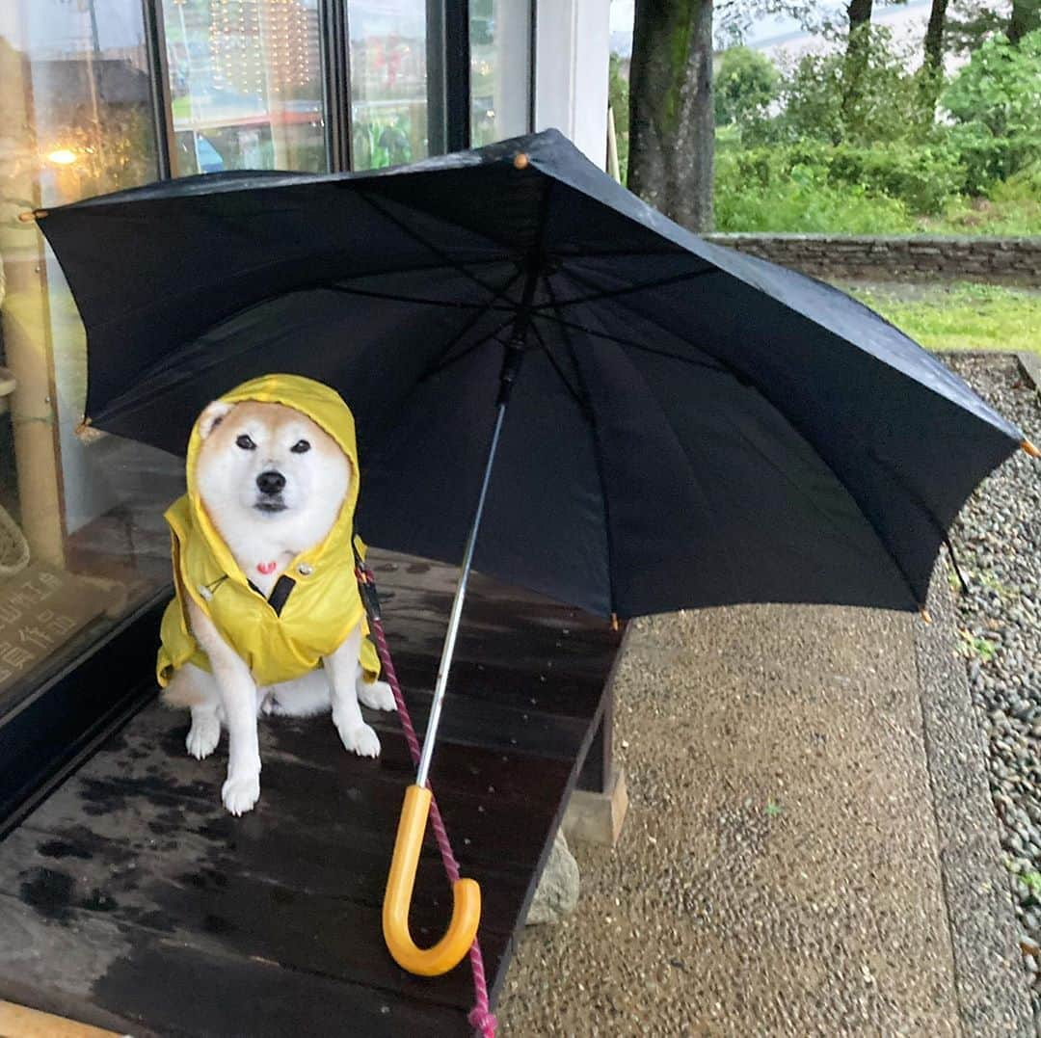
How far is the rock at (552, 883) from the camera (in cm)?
243.0
